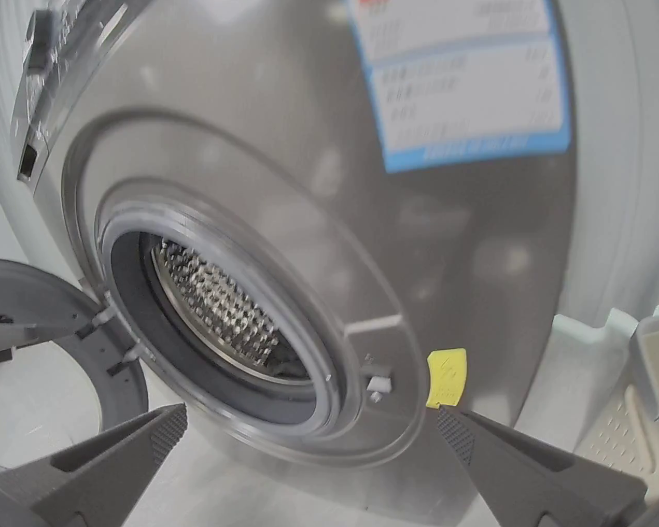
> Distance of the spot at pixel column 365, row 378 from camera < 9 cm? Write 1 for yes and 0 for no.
0
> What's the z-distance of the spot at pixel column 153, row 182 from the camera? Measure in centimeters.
16.3 cm
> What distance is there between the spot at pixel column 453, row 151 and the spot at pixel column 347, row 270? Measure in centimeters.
7.5 cm
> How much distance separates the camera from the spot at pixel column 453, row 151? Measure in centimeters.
8.7 cm
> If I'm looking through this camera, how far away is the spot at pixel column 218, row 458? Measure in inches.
22.2 in
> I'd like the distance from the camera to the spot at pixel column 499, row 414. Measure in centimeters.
14.4 cm
